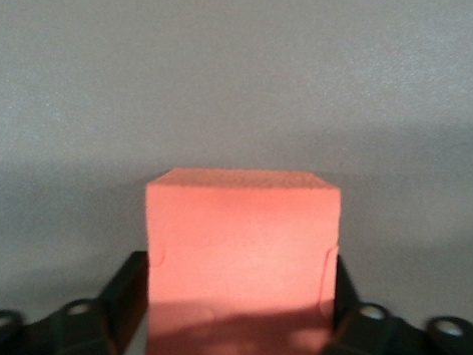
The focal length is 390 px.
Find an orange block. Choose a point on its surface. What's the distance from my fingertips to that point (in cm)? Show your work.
Where the fingertips would meet: at (236, 283), depth: about 16.4 cm
Orange block: at (243, 242), depth: about 11.1 cm
Ahead = object depth - fingertip depth = 11.1 - 16.4 = -5.3 cm
Right of the fingertips: about 0.5 cm
Down from the fingertips: about -3.2 cm
Straight-line distance = sqrt(ahead^2 + right^2 + down^2) = sqrt((-5.3)^2 + 0.5^2 + (-3.2)^2) = 6.2 cm
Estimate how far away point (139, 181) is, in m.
0.169
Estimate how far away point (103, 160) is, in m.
0.169
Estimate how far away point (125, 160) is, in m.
0.169
